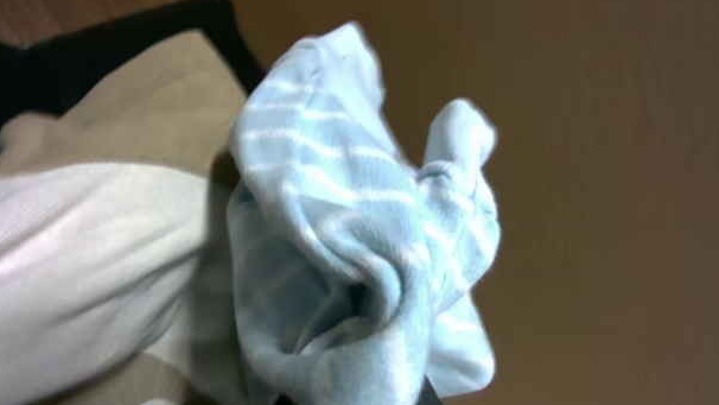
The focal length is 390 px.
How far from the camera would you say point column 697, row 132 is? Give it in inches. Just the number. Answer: 7.5
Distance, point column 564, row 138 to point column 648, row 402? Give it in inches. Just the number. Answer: 7.8
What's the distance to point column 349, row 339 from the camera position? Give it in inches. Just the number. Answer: 2.7
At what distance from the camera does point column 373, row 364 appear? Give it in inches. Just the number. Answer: 2.5
